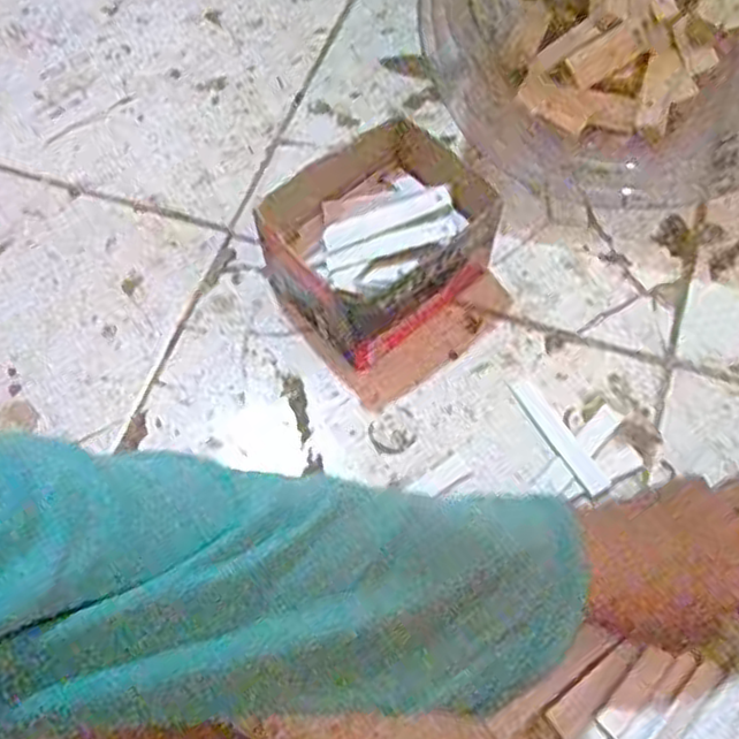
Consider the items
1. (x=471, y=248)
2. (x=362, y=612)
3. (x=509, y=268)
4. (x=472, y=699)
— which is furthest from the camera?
(x=509, y=268)

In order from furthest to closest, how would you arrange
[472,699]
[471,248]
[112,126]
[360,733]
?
1. [112,126]
2. [471,248]
3. [360,733]
4. [472,699]

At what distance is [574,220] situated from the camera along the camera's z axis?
0.543 m

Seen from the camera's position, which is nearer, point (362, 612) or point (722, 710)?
point (362, 612)

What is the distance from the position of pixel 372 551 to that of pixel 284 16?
0.491 m

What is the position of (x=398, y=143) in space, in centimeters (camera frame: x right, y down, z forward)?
(1.8, -13.9, 49.4)

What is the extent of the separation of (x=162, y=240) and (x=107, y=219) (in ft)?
0.147

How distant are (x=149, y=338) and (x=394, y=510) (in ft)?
0.867

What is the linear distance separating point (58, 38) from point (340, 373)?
36.5 cm

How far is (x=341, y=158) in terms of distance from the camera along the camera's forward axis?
1.619 ft

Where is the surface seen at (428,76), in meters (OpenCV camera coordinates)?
(0.043, -0.214, 0.586)

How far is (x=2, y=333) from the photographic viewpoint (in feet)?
1.673

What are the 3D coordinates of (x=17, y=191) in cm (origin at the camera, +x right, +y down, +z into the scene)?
(-24.7, -12.5, 56.2)

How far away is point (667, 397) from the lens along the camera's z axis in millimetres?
487

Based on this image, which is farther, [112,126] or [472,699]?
[112,126]

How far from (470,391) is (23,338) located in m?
0.283

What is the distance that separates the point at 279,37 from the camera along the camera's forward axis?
0.623 m

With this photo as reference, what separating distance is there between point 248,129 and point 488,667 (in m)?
0.413

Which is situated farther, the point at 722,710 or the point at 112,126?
the point at 112,126

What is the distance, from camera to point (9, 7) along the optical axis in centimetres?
63.2

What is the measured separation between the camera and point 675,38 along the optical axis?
55.7 cm

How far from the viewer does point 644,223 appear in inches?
21.29

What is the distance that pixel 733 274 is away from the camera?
20.58 inches
